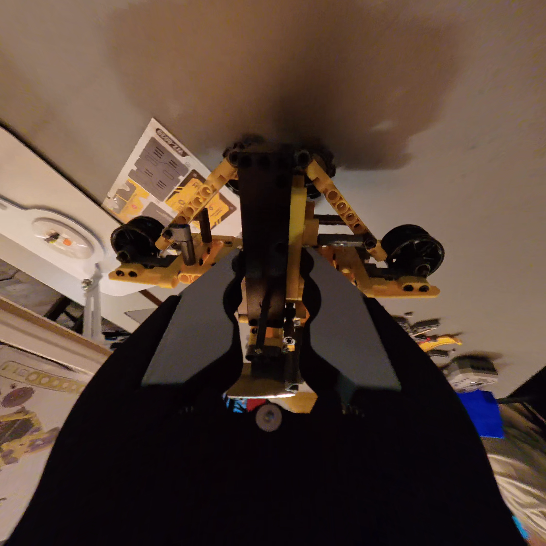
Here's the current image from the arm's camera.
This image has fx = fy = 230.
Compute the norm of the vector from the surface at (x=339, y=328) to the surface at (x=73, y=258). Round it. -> Looks like 36 centimeters.
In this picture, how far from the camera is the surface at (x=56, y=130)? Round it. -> Maybe 19 centimeters.
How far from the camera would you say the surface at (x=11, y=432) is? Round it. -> Depth: 17 centimeters.
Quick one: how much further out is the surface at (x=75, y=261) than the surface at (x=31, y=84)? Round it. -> It's 15 centimeters deeper.
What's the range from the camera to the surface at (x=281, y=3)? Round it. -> 12 centimeters or so.
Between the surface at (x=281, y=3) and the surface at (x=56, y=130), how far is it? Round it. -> About 19 centimeters.
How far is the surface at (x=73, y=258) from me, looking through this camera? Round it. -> Approximately 30 centimeters.
